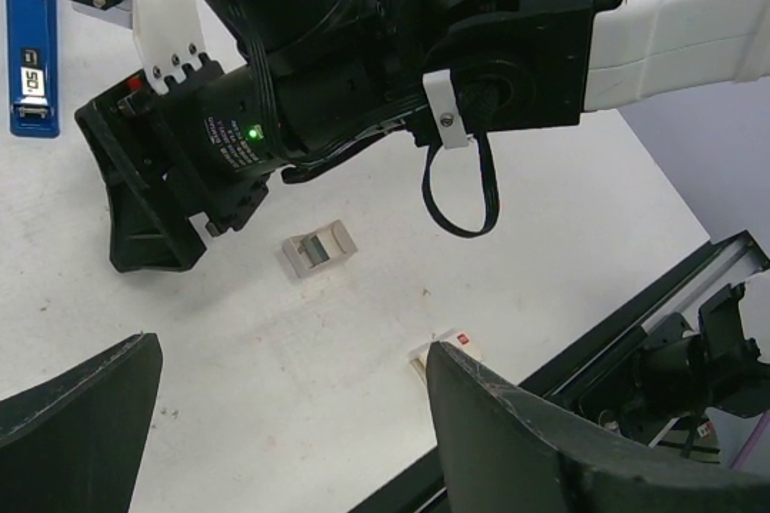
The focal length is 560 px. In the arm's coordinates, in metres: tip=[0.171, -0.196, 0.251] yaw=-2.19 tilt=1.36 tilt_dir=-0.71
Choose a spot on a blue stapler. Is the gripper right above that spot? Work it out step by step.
Blue stapler: at (32, 59)
Where the gripper would land: (160, 467)
Offset right in the image ≈ -0.126 m
Offset up in the image ≈ 0.253 m
Image right, in the arm's axes = (cos(yaw), sin(yaw)) = (cos(-2.19), sin(-2.19)) = (-0.580, -0.814)
Image up, in the arm's axes = (-sin(yaw), cos(yaw)) = (0.814, -0.580)
Move = offset right · image right + offset up · image up = -0.126 · (-0.580, -0.814) + 0.253 · (0.814, -0.580) = (0.279, -0.044) m
Goal = tip + move = (0.171, -0.196) + (0.279, -0.044) = (0.450, -0.240) m
Distance to move = √(0.279² + (-0.044)²) = 0.282 m
Lined up (within 0.02 m)? 0.282 ≥ 0.02, so no
